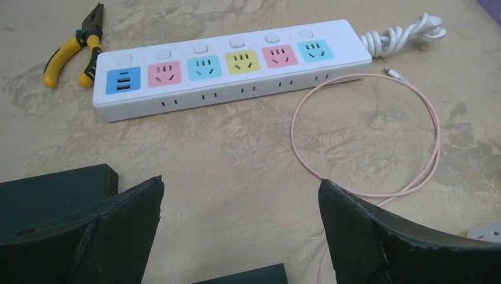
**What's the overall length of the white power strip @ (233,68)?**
approximately 29.6 cm

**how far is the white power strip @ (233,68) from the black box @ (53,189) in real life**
approximately 19.5 cm

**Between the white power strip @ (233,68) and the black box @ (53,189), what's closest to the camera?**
the black box

